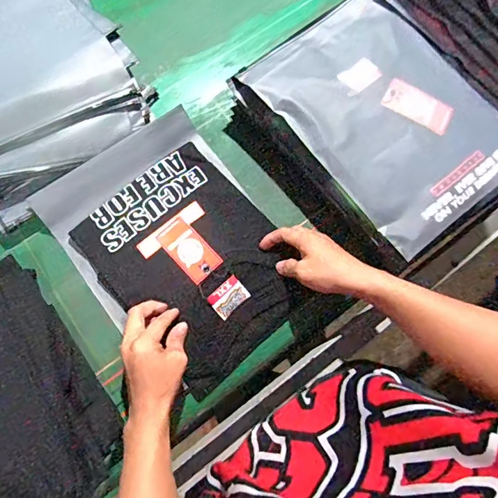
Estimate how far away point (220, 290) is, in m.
0.594
